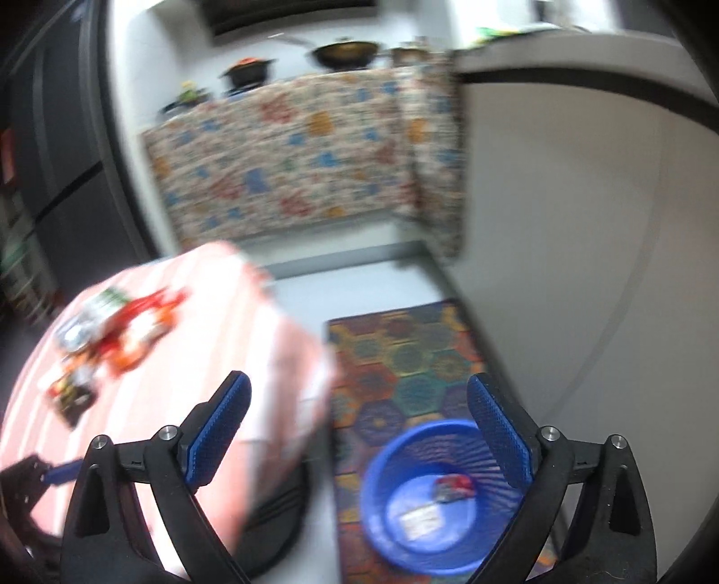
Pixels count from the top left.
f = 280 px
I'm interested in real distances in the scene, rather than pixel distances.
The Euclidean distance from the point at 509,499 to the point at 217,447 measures 48.6 centimetres.
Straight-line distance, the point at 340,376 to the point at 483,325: 42.5 centimetres.
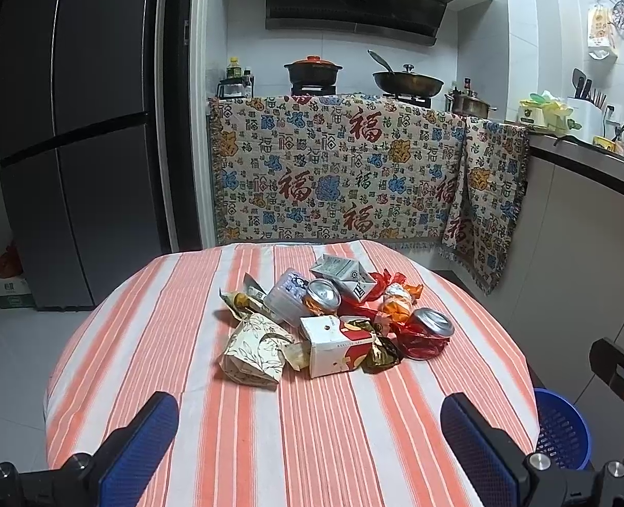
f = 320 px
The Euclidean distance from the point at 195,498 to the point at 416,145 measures 117.9 centimetres.
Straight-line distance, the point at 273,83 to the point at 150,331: 144.8 centimetres.
